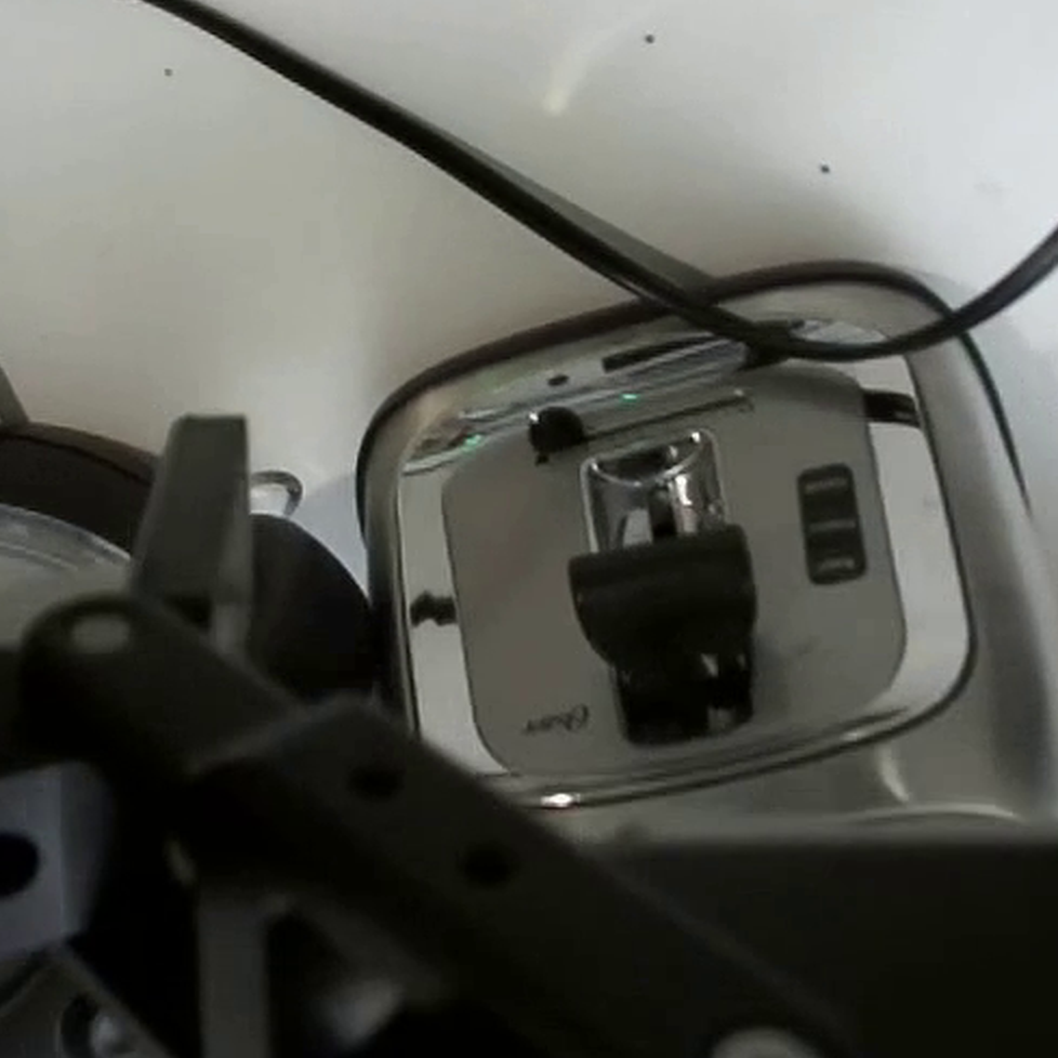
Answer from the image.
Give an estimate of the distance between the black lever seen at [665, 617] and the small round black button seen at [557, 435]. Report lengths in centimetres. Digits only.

8.8

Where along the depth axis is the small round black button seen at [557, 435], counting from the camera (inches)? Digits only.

16.1

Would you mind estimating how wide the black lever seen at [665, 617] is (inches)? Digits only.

1.3

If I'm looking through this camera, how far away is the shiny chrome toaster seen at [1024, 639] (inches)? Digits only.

12.9

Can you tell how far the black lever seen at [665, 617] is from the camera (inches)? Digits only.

12.9

